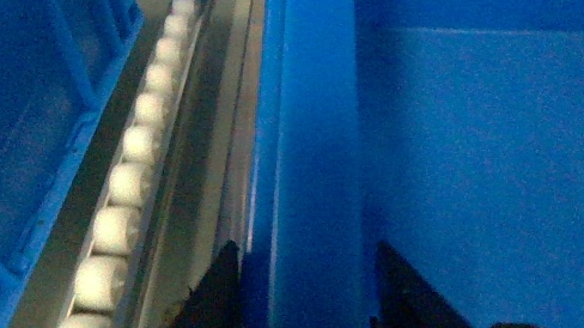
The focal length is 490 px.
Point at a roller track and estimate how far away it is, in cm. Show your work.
Location: (133, 213)
Opposite edges: (96, 206), (148, 222)
Span in the image = sqrt((148 - 96)^2 + (222 - 206)^2) = 54 px
Real span: about 3.4 cm
Distance = focal length * real span / span in the image = 490 * 3.4 / 54 = 30.9 cm
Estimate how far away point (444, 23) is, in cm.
29.4
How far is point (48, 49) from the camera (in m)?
0.289
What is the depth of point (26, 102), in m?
0.274
